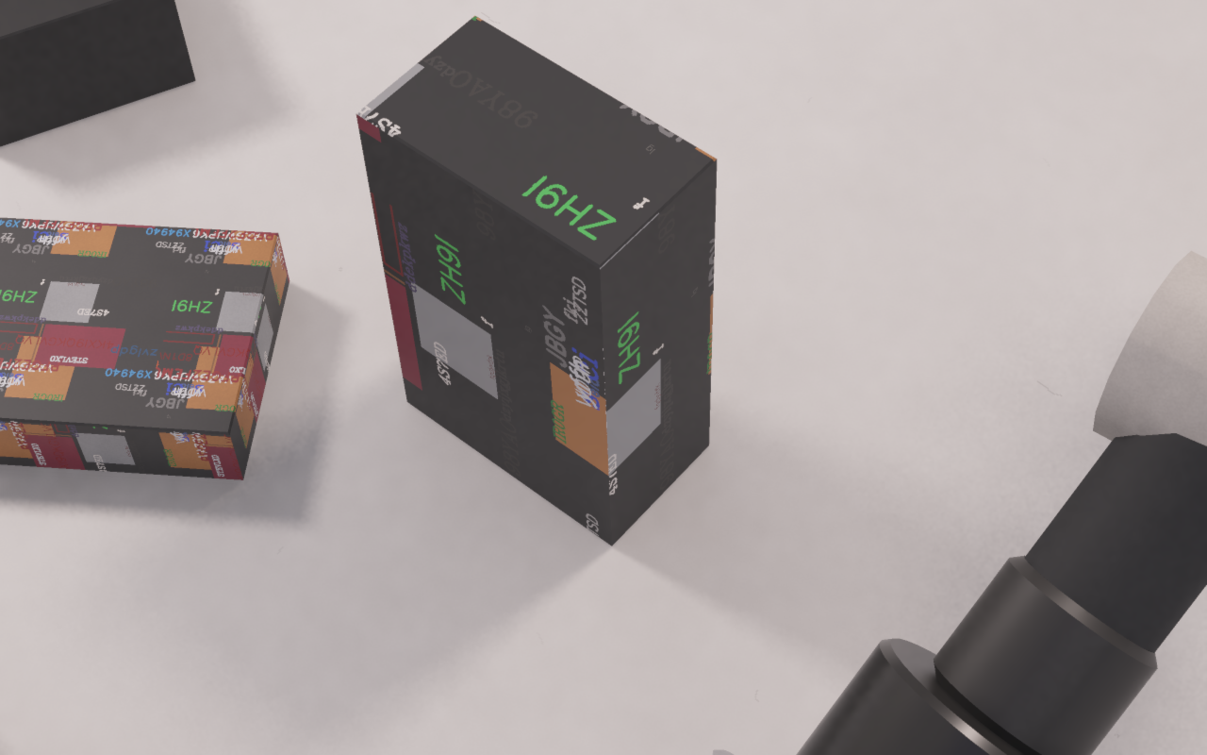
Q1. What depth does the camera see the point at (x=416, y=476) at?
A1. 79.9 cm.

Q2. Between the box seen at (x=546, y=273) and the point at (x=1132, y=677), which is further from where the shot was taken?
A2. The box seen at (x=546, y=273).

Q3. what is distance of the point at (x=109, y=288) to the camera
A3. 81.6 cm.

Q4. Quick sanity check: the point at (x=698, y=524) more than 60 cm out from the camera? Return a boolean.
A4. True

